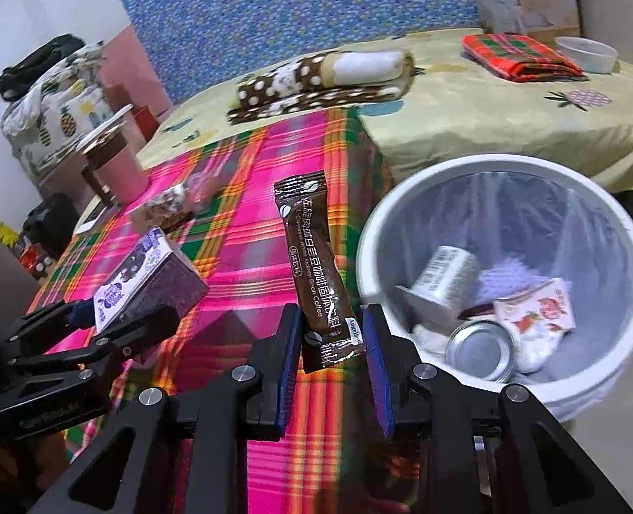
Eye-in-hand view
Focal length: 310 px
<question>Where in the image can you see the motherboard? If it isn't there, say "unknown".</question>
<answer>unknown</answer>
